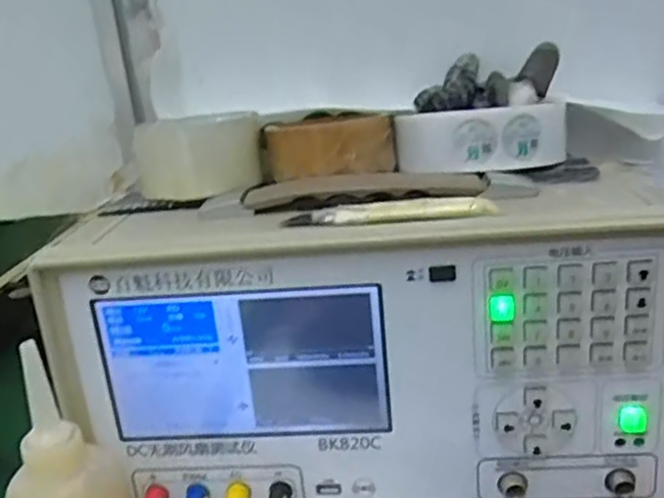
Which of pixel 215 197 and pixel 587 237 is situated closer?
pixel 587 237

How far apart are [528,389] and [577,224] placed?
0.10m

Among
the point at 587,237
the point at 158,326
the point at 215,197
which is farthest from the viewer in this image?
the point at 215,197

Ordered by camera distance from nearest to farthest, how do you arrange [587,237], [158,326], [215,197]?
[587,237] < [158,326] < [215,197]

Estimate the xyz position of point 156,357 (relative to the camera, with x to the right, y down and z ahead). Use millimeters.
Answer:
(-98, 61, 382)

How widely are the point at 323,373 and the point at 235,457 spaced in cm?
7.5

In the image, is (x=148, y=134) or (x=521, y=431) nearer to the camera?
(x=521, y=431)

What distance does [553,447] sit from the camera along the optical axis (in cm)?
37.8

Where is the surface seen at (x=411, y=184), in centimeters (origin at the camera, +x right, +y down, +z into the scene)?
(4.6, -3.7, 39.7)

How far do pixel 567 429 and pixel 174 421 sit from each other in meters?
0.22

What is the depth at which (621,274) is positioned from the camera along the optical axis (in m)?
0.34

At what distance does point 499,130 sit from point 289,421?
8.19 inches

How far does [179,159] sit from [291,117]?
0.10 metres

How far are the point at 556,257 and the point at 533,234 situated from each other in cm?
1.9

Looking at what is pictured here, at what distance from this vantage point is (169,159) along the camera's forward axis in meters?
0.43

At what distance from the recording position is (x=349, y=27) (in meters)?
0.46

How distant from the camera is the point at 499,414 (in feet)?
1.23

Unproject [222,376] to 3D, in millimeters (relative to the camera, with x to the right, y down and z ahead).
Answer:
(-61, 72, 382)

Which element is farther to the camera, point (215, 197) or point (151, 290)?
point (215, 197)

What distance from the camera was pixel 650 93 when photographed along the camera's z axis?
47.4cm

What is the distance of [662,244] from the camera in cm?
33.5

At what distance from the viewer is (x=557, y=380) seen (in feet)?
1.20

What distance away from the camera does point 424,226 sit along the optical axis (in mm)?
344
